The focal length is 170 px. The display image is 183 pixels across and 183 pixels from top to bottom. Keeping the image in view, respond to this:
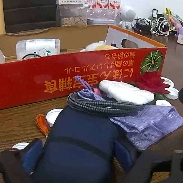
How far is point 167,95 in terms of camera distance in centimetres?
27.0

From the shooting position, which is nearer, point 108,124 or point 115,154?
point 115,154

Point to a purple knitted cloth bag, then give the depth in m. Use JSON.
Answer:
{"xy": [147, 123], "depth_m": 0.170}

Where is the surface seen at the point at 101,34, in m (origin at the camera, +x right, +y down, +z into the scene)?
(0.030, -0.166, 0.476)

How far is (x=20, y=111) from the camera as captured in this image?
0.726 feet

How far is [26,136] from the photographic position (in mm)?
183

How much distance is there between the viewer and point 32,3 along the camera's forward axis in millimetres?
525

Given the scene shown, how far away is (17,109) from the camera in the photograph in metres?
0.223

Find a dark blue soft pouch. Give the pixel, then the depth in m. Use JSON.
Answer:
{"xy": [81, 141], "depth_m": 0.130}

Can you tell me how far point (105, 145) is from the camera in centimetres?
13.3

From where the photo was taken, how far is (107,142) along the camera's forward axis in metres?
0.136

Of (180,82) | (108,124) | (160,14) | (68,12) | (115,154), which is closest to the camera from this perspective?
(115,154)

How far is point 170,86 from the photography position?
0.285m

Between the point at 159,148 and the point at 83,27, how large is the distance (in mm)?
370

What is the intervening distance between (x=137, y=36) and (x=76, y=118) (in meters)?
0.295

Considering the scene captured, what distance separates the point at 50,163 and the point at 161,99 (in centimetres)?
21.0

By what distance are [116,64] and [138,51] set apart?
4.6 centimetres

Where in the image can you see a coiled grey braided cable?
(97, 105)

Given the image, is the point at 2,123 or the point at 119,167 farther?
the point at 2,123

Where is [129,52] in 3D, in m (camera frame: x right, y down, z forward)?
(0.061, -0.063, 0.264)
